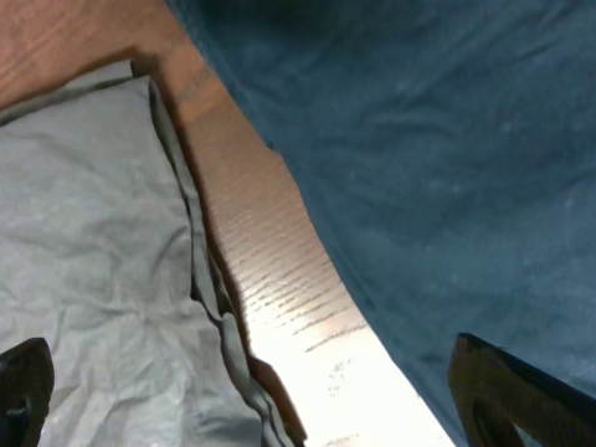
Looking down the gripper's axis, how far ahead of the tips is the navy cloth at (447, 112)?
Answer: about 6.1 in
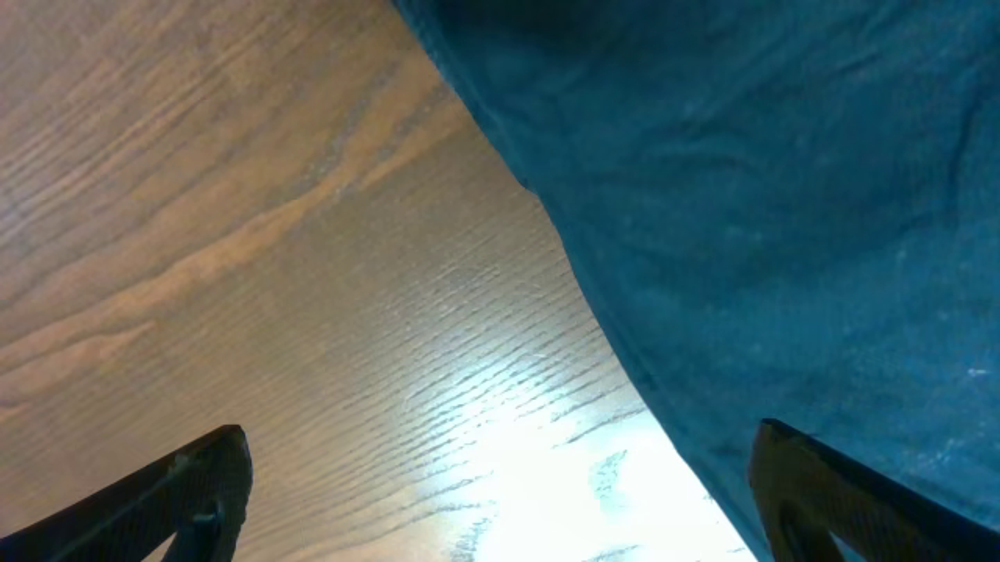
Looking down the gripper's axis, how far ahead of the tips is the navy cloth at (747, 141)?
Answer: about 6.1 in
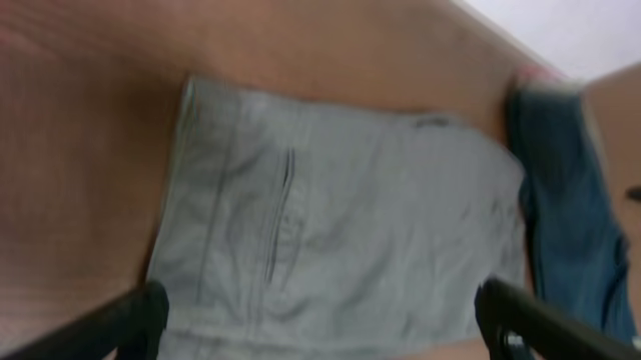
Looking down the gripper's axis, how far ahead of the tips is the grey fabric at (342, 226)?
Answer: about 8.8 in
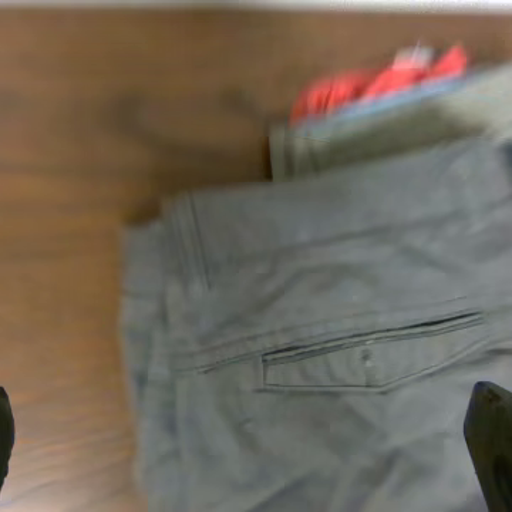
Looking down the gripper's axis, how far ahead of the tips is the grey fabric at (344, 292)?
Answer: about 6.2 in
